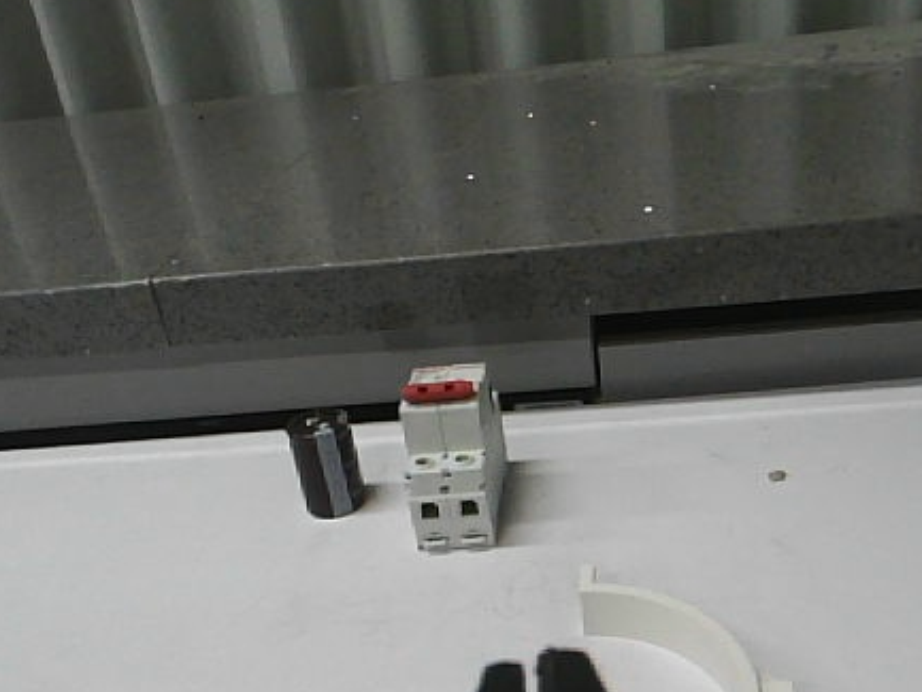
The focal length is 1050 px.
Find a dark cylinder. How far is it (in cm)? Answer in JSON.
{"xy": [322, 435], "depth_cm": 48.8}
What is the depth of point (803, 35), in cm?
102.0
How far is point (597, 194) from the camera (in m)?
0.598
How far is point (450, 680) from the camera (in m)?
0.393
